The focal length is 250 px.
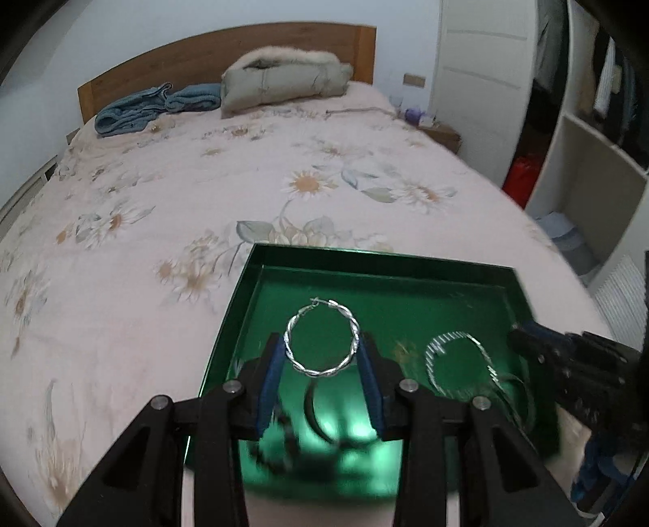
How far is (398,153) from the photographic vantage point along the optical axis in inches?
21.04

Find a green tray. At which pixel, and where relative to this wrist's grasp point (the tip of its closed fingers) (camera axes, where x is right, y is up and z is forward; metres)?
[365, 264], offset (0.045, 0.044, 0.122)

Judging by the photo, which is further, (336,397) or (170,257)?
(170,257)

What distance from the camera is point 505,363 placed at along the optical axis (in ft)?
0.611

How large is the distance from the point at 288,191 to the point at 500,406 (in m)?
0.398

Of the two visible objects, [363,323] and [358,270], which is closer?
[363,323]

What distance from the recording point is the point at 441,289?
0.251 m

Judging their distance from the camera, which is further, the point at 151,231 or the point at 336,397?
the point at 151,231

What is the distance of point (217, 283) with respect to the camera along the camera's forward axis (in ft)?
0.822

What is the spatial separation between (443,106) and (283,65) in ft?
3.636

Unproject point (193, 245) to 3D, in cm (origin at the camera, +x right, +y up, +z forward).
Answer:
(-16.4, 3.5, 29.0)

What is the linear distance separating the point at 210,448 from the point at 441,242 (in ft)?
1.096

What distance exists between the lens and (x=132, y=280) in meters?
0.247

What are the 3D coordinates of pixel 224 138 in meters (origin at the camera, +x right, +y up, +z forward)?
(-0.281, 0.390, 0.607)

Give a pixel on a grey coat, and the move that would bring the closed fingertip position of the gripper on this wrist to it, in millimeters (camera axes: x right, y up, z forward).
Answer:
(284, 79), offset (-140, 772, 601)

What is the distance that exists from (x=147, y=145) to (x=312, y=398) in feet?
3.274

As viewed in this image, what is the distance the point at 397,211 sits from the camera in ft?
1.151

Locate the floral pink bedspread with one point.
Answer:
(183, 195)

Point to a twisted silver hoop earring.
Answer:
(323, 343)

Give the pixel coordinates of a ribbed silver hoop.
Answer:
[458, 365]

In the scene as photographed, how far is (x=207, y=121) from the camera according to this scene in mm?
773

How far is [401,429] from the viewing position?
0.215 feet
